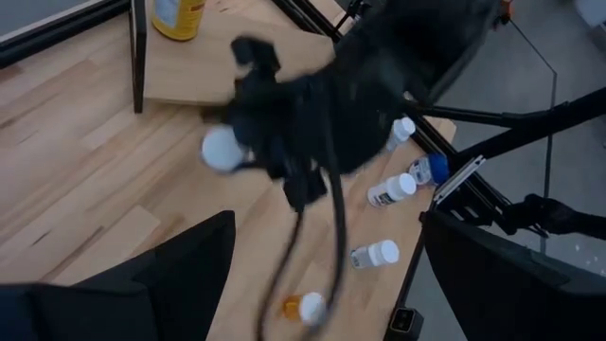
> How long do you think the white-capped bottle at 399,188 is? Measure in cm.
Approximately 10.4 cm.
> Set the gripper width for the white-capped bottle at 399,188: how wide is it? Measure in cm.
Around 4.7 cm across.
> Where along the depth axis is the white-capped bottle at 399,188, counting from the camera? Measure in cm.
58.5 cm.
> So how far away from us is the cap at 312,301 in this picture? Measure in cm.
44.8 cm from the camera.
